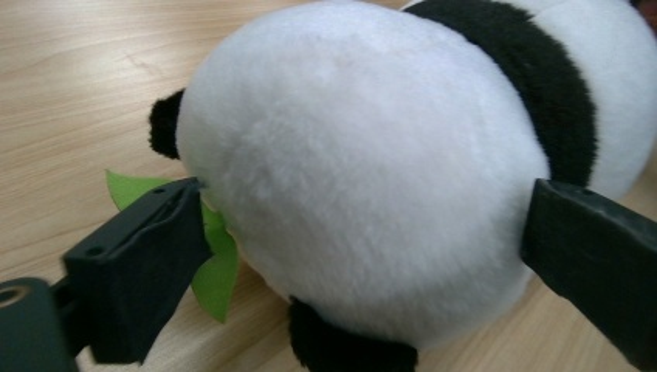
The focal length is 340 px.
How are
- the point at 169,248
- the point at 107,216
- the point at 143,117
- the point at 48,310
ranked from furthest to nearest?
the point at 143,117
the point at 107,216
the point at 169,248
the point at 48,310

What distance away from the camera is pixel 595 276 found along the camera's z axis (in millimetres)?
66

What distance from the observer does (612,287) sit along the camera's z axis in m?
0.063

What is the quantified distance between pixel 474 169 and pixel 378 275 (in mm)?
34

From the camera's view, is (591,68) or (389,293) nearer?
(389,293)

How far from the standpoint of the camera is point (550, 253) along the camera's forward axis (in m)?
0.075

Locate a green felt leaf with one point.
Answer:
[211, 264]

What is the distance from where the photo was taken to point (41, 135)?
17.6 centimetres

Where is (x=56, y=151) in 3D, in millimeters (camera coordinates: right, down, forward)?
(-141, -18, 173)

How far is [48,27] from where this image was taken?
225 millimetres

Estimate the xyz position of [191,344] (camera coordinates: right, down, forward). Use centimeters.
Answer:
(-5.6, 6.5, 13.7)

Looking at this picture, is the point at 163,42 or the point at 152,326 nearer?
the point at 152,326

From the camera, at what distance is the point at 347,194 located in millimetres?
80

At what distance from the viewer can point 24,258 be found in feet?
0.458

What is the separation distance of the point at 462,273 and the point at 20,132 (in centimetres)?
21.9

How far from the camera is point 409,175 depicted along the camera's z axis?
7.9 centimetres

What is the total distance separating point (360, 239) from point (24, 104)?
0.695ft

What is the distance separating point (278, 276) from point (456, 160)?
0.184 feet
